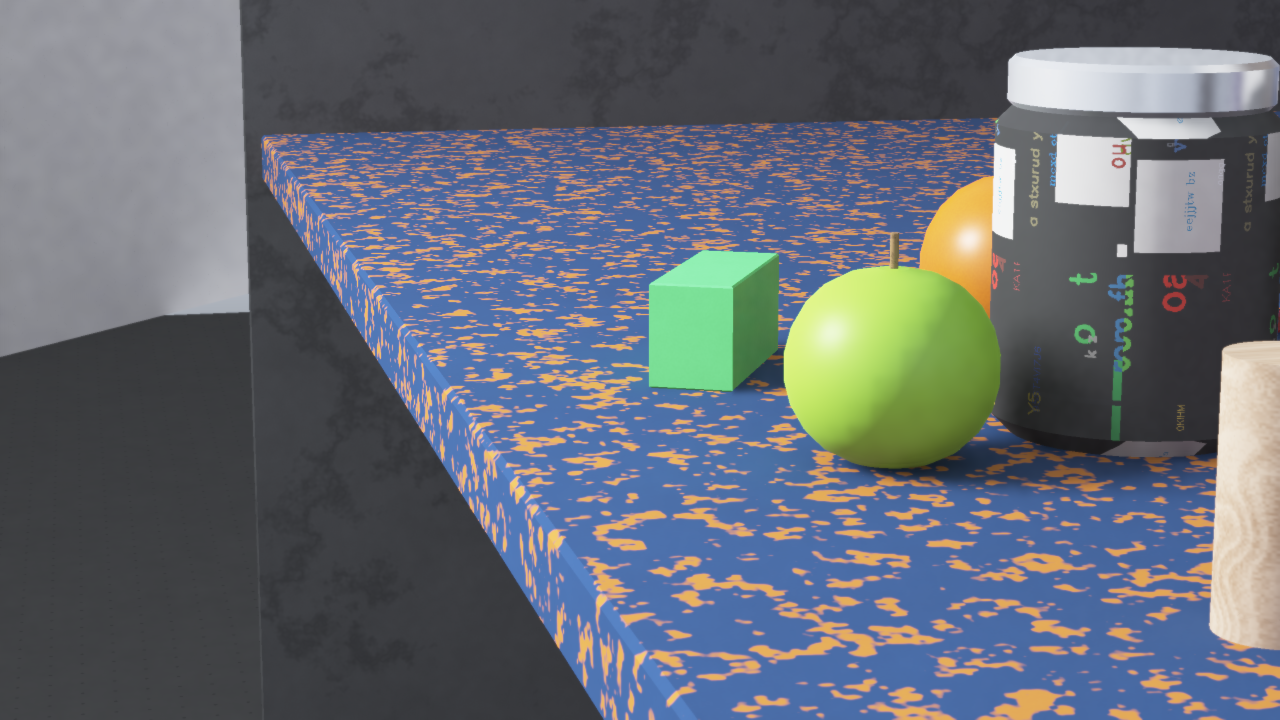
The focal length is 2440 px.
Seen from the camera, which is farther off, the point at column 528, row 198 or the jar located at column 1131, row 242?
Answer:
The point at column 528, row 198
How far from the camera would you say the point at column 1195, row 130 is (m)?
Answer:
Approx. 0.686 metres
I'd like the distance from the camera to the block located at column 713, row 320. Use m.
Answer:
Approx. 0.793 metres
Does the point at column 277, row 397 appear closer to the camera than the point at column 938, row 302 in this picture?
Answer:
No
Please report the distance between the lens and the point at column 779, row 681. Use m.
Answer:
Approx. 0.512 metres
